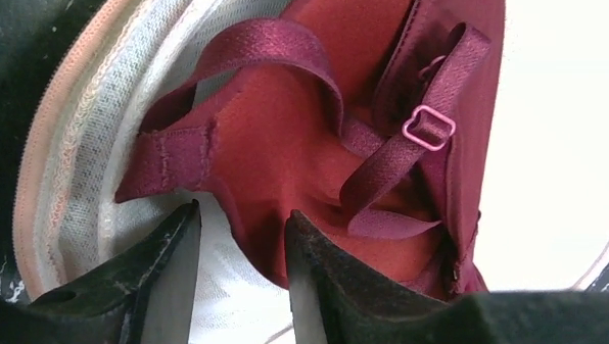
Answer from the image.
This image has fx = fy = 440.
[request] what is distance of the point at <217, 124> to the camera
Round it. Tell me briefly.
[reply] In camera coordinates, the point at <217, 124> has a depth of 0.10 m.
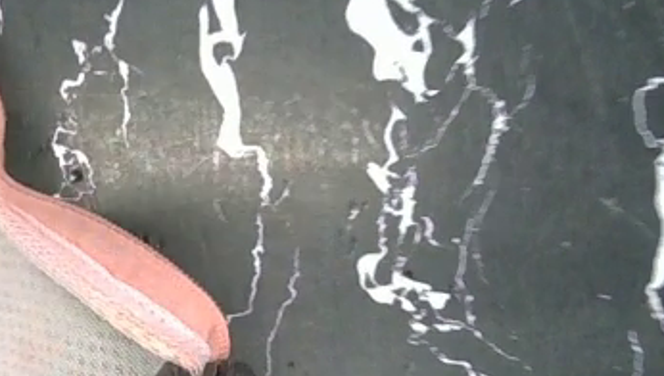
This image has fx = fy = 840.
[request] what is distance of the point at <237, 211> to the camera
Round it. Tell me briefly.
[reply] In camera coordinates, the point at <237, 211> has a depth of 0.25 m.
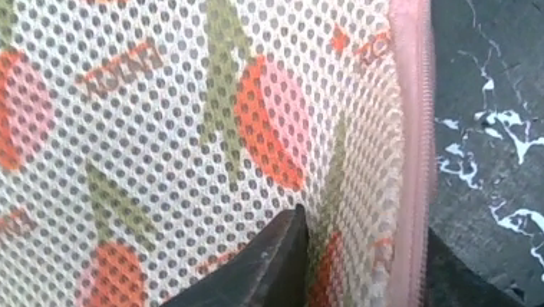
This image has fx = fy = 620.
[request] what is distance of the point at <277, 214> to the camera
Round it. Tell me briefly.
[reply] In camera coordinates, the point at <277, 214> has a depth of 0.15 m.
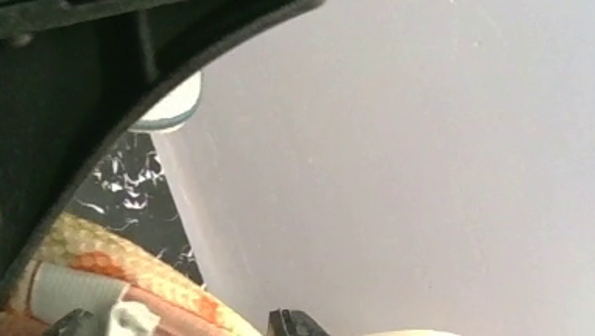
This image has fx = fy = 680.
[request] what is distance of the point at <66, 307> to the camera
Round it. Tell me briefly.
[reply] In camera coordinates, the point at <66, 307> has a depth of 0.15 m.
